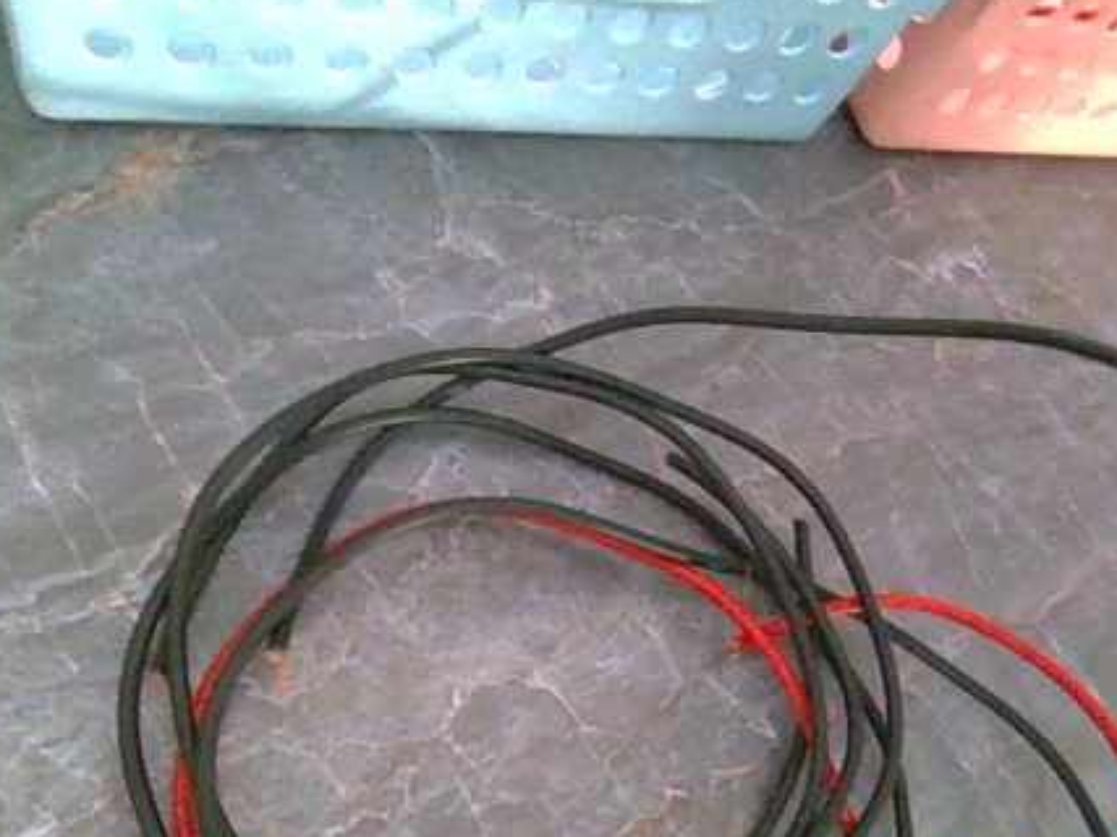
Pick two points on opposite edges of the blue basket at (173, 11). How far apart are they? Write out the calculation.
True size ≈ 18.8 cm
Opposite edges: (9, 19), (909, 19)
Size in the image = 909 − 9 = 900 px
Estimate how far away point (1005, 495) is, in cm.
25.5
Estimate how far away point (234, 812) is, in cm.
16.5
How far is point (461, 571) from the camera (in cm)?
19.6
